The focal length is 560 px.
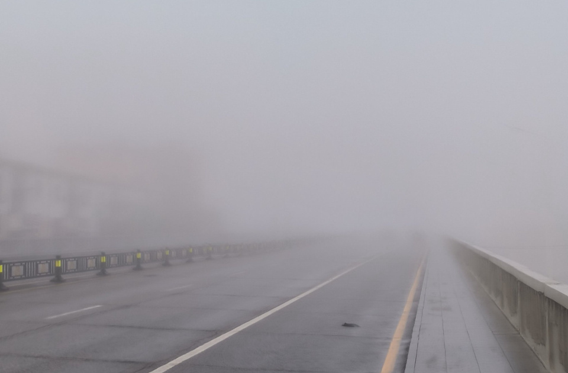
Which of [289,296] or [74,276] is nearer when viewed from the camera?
[289,296]

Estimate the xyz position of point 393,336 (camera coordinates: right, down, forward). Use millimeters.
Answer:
(1897, 2592, 9734)

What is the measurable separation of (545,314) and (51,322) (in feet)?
28.5

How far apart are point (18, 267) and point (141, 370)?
13.5 metres

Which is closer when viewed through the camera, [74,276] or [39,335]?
[39,335]

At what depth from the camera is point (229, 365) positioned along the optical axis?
745cm

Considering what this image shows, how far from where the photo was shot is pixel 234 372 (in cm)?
711

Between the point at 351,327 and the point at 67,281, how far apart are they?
13.2m

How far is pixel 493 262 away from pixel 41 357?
1057 cm

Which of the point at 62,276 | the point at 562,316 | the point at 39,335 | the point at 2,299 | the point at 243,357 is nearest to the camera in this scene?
the point at 562,316

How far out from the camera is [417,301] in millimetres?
14805

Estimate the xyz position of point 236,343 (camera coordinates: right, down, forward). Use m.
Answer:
(-0.76, 2.49, 8.95)

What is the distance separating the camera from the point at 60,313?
1201 cm

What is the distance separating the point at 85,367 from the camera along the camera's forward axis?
23.6ft

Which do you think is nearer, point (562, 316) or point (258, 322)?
point (562, 316)

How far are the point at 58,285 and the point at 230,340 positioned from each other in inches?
469

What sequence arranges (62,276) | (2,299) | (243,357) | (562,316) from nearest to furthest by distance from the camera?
(562,316) → (243,357) → (2,299) → (62,276)

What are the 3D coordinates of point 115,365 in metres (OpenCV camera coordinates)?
(-2.20, 2.33, 7.33)

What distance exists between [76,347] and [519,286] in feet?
23.8

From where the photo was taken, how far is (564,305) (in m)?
5.97

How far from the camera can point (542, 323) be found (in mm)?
7461

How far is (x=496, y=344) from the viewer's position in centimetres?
865

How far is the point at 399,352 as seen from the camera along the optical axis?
841 cm
